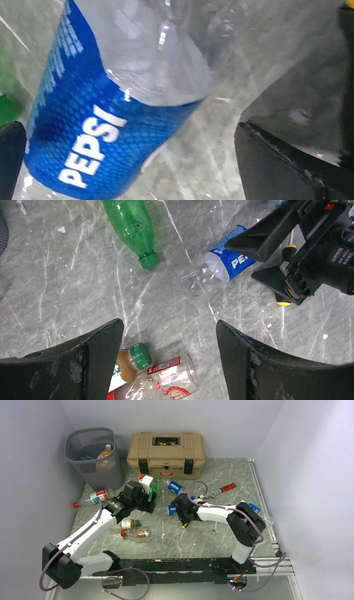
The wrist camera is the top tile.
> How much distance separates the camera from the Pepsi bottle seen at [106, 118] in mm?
124 millimeters
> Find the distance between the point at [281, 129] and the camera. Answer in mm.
145 millimeters
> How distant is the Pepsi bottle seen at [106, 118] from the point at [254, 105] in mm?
58 millimeters
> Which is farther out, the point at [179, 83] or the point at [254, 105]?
The point at [254, 105]
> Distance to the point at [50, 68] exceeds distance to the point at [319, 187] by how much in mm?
54 millimeters
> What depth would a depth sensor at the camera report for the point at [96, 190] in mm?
151 millimeters
